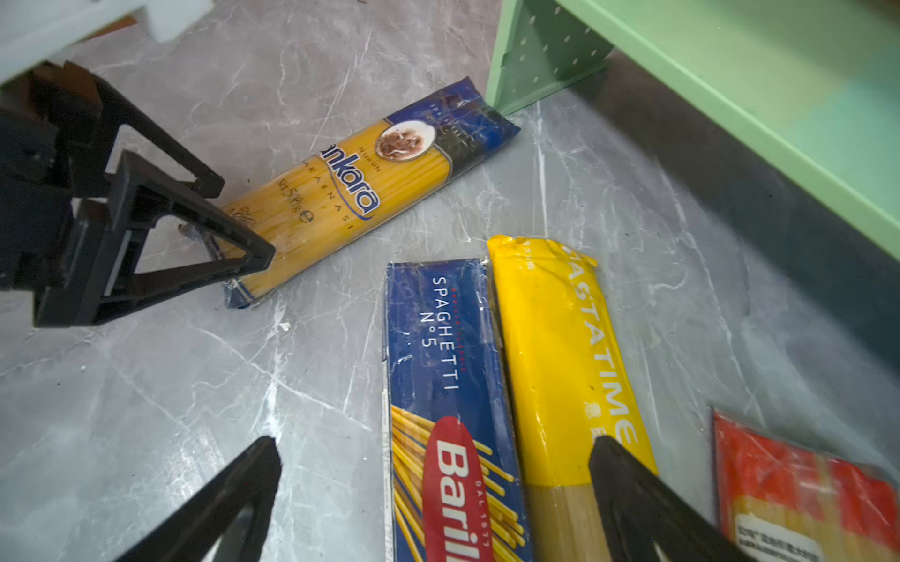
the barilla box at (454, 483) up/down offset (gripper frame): down 2.8 in
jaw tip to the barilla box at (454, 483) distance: 3.1 in
